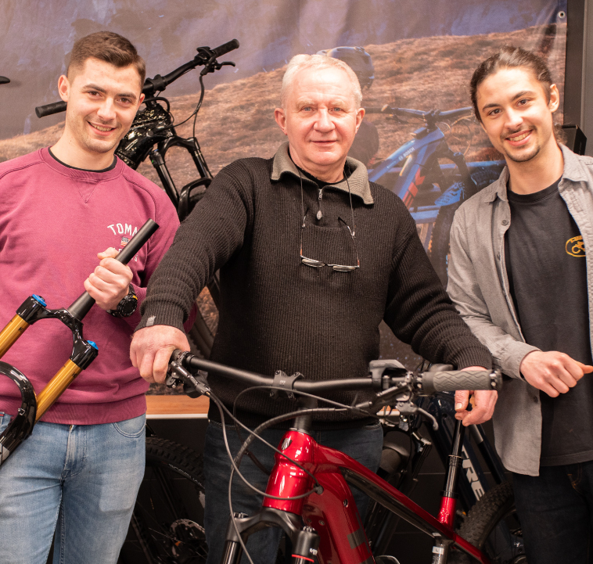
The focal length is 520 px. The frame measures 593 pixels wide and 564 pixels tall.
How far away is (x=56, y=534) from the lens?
1472mm

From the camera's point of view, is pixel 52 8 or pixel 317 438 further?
pixel 52 8

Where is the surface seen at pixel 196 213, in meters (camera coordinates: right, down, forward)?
(-0.27, -0.18, 1.38)

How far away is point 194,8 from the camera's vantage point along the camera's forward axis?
2633 mm

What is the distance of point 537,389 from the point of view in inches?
61.7

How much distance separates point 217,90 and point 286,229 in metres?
1.47

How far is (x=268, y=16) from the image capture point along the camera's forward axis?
2.63 m

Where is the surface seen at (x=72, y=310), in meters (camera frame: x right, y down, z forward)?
(-0.57, 0.07, 1.30)

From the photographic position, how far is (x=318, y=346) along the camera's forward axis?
1.46 m

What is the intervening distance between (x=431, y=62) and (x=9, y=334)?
7.77 feet

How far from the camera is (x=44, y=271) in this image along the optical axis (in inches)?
55.1

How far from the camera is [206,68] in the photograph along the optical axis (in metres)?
2.54

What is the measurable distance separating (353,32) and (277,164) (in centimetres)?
146

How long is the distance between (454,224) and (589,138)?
1.27 metres

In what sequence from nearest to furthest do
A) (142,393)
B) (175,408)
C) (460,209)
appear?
(142,393) → (460,209) → (175,408)

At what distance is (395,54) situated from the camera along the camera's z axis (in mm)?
2676

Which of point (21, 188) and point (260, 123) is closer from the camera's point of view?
point (21, 188)

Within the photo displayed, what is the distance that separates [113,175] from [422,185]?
65.3 inches

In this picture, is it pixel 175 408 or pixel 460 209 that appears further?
pixel 175 408

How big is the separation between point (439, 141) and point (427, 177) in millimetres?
204

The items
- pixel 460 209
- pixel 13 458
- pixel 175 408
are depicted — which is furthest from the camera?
pixel 175 408

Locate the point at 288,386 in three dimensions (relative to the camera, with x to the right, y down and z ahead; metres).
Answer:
(-0.02, 0.19, 0.95)

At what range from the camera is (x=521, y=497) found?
1.65 metres
